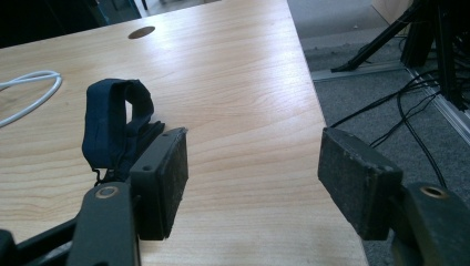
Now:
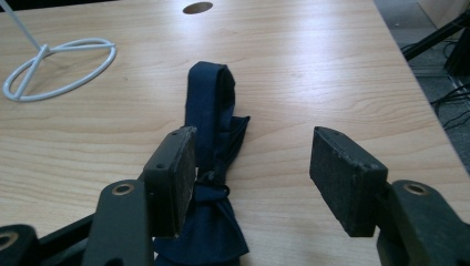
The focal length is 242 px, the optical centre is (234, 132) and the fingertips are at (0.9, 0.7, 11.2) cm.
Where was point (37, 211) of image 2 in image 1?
out of view
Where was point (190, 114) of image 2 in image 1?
[88, 124]
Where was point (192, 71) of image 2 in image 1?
[91, 88]
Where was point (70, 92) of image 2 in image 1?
[14, 122]
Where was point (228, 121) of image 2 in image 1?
[139, 127]
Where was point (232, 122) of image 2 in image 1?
[141, 128]
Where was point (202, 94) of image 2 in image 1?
[99, 106]
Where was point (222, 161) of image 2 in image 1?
[130, 161]
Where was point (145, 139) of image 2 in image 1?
[75, 154]
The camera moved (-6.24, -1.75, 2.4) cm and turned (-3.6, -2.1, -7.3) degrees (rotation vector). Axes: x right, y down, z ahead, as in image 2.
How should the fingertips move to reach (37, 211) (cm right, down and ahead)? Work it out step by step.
In image 1: out of view, so can't triangulate
Estimated depth ≈ 16.5 cm
Right of the camera ≈ -13.6 cm
Down from the camera ≈ 5.4 cm
Offset = (right, down, depth) - fingertips = (-13.6, 5.4, 16.5) - (0.9, 0.7, 11.2) = (-14.5, 4.7, 5.3) cm
Is that point where the fingertips would close? no
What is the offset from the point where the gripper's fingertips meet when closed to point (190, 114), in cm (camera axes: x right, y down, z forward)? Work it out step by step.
In image 1: (88, 124)
Lens distortion: small
Corrected for the turn = (88, 124) rotated by (3.6, 2.1, 7.3) degrees = (102, 91)
Disparity in x = 102 - 190 = -88 px
Pixels from centre = 102 - 234 = -132 px
Depth = (focal length · move right - pixels from centre · move ahead) / disparity = (242 · (-6.24) - (-132) · 2.4) / (-88) = (-1510.08 - (-316.8)) / (-88) = -1193.28 / (-88) = 13.6 cm
Right of the camera = (x - centre x) · depth / focal length = (190 - 234) · 13.6 / 242 = -2.5 cm
Down from the camera = (y - centre y) · depth / focal length = (114 - 132) · 13.6 / 242 = -1.0 cm
Offset = (right, down, depth) - fingertips = (-2.5, -1.0, 13.6) - (0.9, 0.7, 11.2) = (-3.4, -1.7, 2.4) cm
Is that point where the fingertips would close? no
